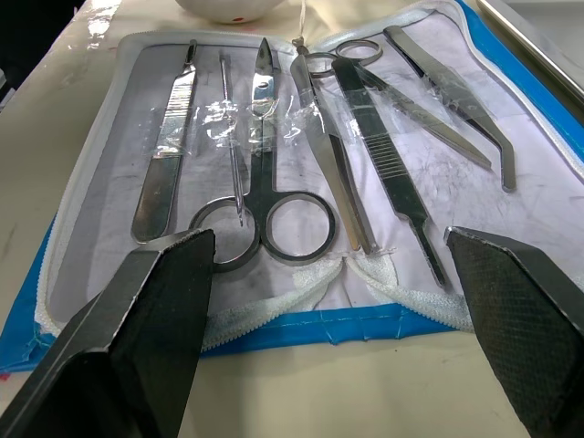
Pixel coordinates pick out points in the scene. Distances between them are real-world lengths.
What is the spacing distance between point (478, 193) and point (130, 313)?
0.100 m

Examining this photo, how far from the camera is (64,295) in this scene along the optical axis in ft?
0.290

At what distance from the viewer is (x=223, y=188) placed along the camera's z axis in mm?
115

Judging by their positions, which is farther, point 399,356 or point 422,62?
point 422,62

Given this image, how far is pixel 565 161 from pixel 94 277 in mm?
146

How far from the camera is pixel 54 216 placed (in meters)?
0.105

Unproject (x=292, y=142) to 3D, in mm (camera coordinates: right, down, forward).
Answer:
(0, -26, 127)

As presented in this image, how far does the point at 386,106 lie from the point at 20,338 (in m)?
0.135

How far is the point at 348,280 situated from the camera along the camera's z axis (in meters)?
0.094

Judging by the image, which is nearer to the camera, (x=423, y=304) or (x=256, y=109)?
(x=423, y=304)

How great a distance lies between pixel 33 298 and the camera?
8.8 centimetres

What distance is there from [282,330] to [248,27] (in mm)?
176

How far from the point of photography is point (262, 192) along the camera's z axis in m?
0.113

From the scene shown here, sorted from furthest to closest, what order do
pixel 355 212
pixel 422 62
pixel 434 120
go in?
pixel 422 62, pixel 434 120, pixel 355 212

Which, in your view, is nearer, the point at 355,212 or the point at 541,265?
the point at 541,265

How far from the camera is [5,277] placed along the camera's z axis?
9.2 centimetres

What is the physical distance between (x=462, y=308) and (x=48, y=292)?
4.03 inches

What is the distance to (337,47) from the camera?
17.2 cm

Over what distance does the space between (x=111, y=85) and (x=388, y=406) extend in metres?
0.153

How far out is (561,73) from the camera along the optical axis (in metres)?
0.149

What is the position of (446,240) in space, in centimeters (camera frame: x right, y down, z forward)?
(4.2, 0.7, 9.8)

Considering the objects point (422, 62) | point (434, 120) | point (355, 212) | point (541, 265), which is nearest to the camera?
point (541, 265)

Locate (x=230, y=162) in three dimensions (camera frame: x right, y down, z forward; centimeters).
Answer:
(-2.1, -1.8, 12.1)
